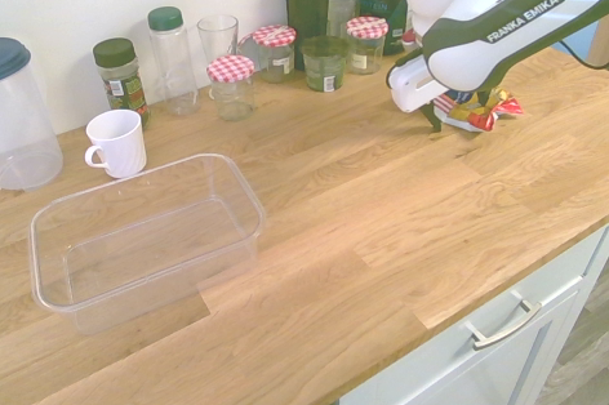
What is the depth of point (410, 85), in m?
0.73
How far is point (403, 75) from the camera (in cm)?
72.6
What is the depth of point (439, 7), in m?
0.63
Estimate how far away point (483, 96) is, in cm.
82.8
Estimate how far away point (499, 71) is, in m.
0.53
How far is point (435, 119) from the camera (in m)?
0.82
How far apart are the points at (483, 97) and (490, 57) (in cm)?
33.6
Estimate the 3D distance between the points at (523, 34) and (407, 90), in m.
0.26
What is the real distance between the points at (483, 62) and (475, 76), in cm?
2.2
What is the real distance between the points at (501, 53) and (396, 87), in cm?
23.3
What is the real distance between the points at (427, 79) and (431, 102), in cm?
5.8
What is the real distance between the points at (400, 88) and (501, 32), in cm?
24.5
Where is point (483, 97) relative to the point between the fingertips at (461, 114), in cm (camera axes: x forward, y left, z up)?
-2.0, -2.8, 2.6
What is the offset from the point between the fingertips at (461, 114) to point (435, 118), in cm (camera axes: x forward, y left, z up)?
-3.6, 5.5, -0.8
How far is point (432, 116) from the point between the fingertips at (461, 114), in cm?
7.3
